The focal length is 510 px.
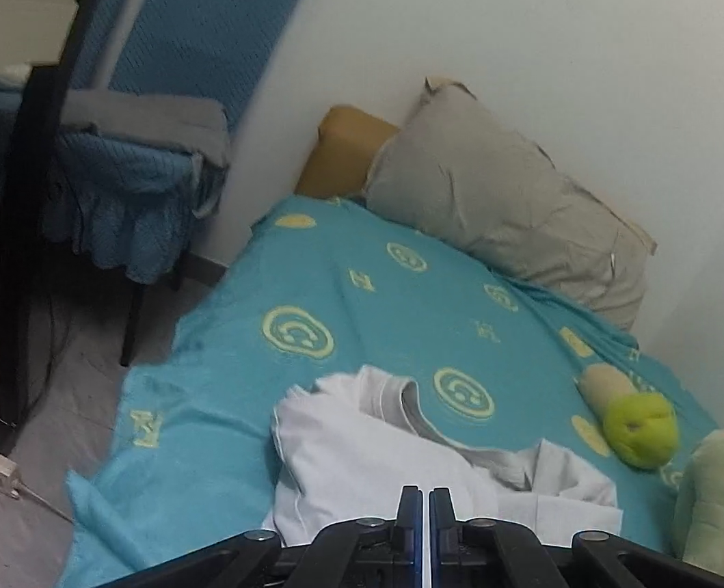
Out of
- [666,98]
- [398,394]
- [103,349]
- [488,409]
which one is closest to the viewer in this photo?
[398,394]

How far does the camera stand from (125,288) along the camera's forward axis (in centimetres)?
112.1

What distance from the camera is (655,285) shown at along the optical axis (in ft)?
4.242

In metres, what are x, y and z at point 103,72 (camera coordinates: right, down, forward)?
(-0.644, -0.568, 1.063)

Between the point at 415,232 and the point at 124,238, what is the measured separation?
1.831 feet

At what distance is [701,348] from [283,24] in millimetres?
1341

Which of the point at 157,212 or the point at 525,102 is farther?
the point at 525,102

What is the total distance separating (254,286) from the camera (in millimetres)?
589

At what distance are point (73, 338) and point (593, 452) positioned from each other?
0.954m

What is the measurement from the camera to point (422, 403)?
19.54 inches

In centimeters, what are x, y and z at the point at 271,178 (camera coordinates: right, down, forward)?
(-22.3, -28.3, 121.3)

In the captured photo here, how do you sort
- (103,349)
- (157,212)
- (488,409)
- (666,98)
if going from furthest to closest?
(666,98) > (103,349) > (157,212) > (488,409)

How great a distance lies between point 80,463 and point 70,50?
23.56 inches

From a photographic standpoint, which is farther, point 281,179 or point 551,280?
point 281,179

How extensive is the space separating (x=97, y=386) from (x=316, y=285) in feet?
1.721

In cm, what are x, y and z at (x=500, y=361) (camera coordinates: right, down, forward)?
(18.7, 9.0, 67.1)

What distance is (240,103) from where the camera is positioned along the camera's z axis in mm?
1108

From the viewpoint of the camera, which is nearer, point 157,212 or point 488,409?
point 488,409

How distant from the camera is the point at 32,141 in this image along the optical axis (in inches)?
20.10

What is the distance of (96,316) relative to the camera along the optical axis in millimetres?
1006

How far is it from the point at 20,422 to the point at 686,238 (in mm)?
1618

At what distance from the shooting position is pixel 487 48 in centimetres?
108.2

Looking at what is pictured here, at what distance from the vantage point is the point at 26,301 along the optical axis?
0.630 m
